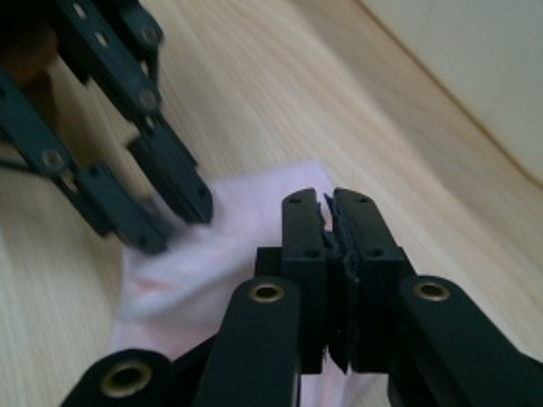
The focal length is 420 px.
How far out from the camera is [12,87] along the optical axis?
0.407 feet

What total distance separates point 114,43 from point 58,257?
8.3cm

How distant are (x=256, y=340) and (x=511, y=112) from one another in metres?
0.184

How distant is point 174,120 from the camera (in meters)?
0.203

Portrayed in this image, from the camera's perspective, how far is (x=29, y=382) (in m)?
0.140

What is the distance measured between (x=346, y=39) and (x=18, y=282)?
8.10 inches

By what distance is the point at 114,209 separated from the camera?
5.40 inches

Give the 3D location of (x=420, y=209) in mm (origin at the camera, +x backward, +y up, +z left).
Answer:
(-183, -3, -66)

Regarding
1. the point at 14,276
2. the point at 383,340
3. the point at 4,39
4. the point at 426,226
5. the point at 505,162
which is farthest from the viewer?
the point at 505,162

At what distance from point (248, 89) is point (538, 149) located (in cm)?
14.0

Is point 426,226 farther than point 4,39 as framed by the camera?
Yes

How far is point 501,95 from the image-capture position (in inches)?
7.38

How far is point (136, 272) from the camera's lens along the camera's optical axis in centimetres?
15.5

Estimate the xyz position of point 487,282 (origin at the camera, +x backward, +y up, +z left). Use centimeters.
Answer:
(-16.6, -3.2, -8.8)

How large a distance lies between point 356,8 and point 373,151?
11.6 cm

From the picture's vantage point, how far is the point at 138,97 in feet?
0.472

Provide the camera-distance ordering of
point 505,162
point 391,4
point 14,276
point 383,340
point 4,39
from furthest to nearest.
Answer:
point 391,4 > point 505,162 > point 14,276 > point 4,39 > point 383,340

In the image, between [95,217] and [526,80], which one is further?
[526,80]

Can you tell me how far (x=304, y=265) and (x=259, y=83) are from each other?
17.0cm

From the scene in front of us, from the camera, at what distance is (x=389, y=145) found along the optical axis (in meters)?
0.202

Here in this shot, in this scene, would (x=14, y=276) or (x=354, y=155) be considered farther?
(x=354, y=155)

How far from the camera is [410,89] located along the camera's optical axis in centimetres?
22.4

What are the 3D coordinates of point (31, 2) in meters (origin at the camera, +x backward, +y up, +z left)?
(-0.134, 0.064, 0.076)
